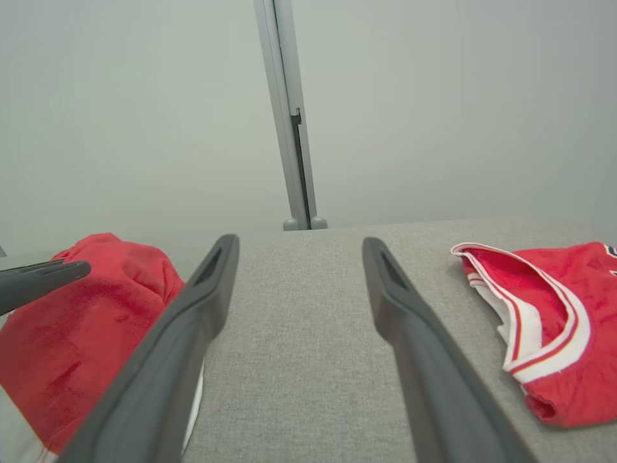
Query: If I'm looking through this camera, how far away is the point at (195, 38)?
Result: 60.4 centimeters
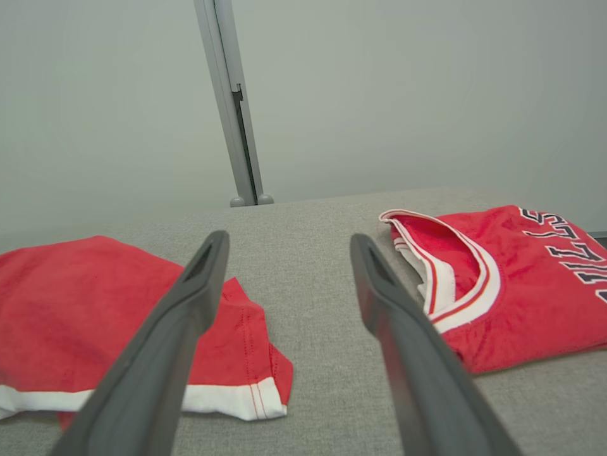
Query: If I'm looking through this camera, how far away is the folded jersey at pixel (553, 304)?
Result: 23.1 centimeters
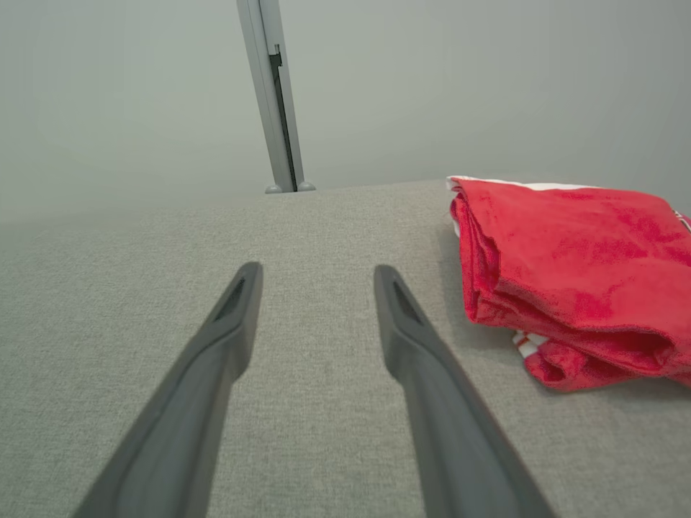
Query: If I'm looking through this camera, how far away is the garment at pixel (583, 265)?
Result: 21.5 centimeters
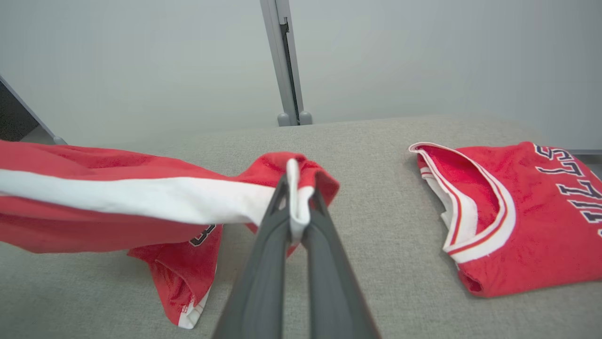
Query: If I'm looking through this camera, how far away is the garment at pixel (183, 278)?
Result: 20.7 centimeters
